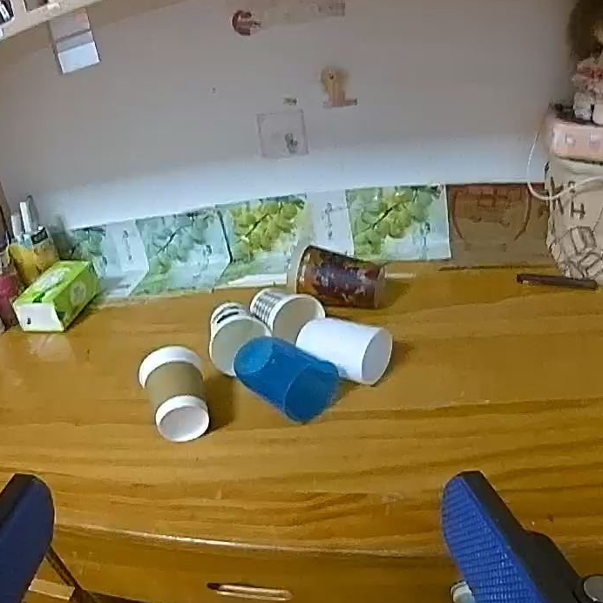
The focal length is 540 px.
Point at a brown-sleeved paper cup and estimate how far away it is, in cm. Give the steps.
Position in the image: (171, 374)
Edge pixels: (167, 346), (179, 441)
Size in pixels = √((179 - 167)² + (441 - 346)²) = 96 px
Real size ≈ 10.2 cm
Distance from the camera = focal length · real size / size in pixels = 540 · 10.2 / 96 = 57.4 cm
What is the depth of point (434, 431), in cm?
48.6
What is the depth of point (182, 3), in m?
0.688
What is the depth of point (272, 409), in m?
0.567
